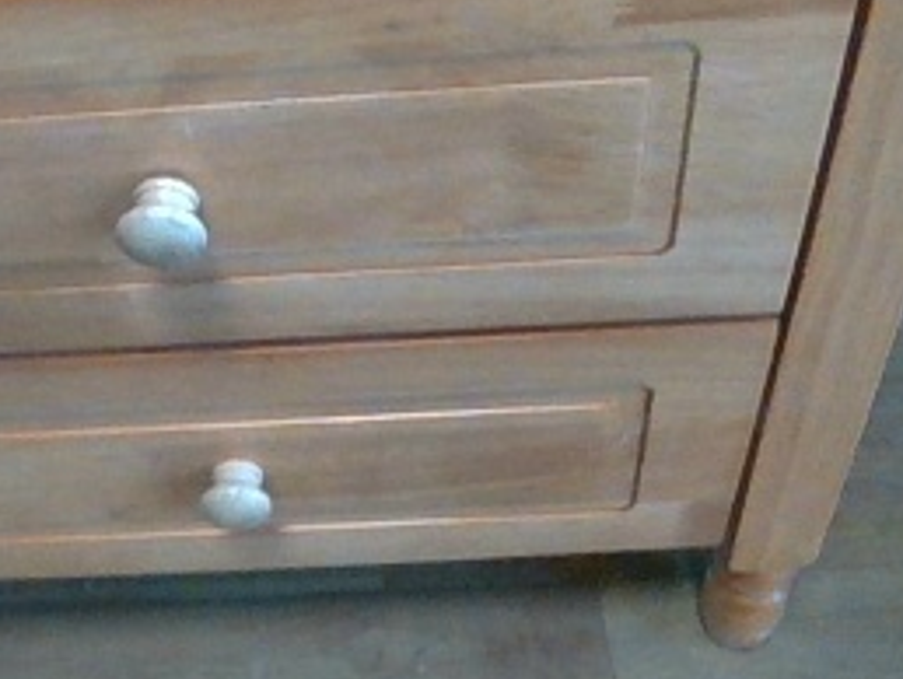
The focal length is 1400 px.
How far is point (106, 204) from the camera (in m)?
0.41
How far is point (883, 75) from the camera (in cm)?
37.1
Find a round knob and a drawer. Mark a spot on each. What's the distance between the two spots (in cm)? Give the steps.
Round knob: pixel (166, 236), depth ≈ 39.3 cm
Drawer: pixel (530, 134), depth ≈ 38.7 cm
Gap in the image plane ≈ 10.5 cm
Depth gap = 39.3 - 38.7 = 0.6 cm
Total distance = √(gap in the image plane² + depth gap²) = √(10.5² + 0.6²) = 10.5 cm
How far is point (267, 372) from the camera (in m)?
0.47
